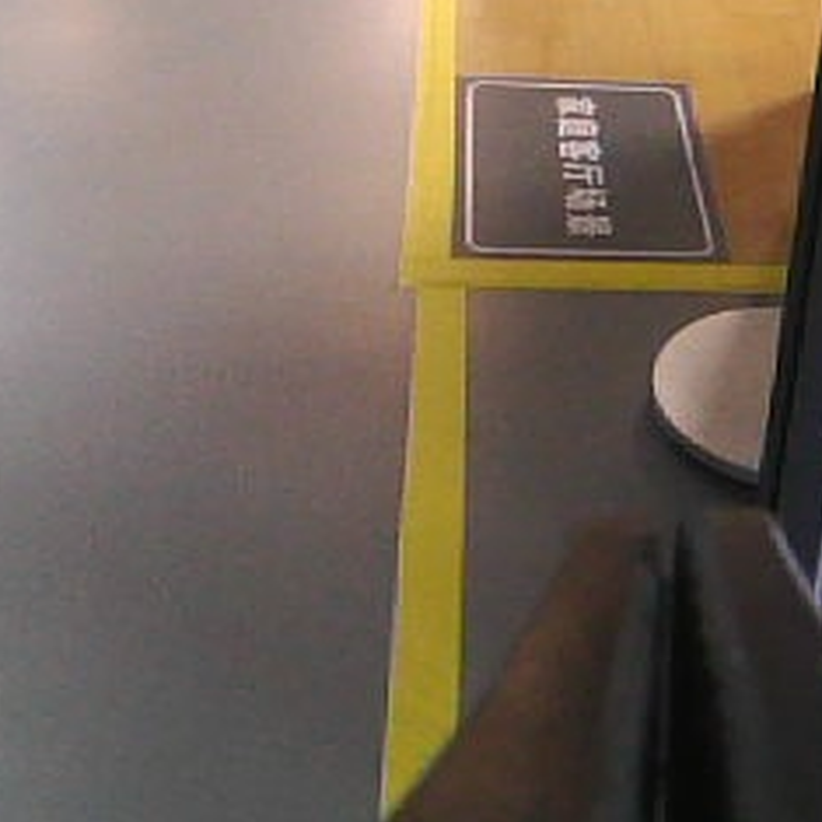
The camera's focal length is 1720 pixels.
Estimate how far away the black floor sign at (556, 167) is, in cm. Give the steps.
True size ≈ 29.2 cm
Edges: (462, 164), (703, 172)
Size in the image = √((703 − 462)² + (172 − 164)²) = 241 px
Distance from the camera = focal length × true size ÷ size in the image = 1720 × 29.2 ÷ 241 = 208.4 cm
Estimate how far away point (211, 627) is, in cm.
138.0
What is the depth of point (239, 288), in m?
1.808
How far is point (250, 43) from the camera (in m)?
2.321
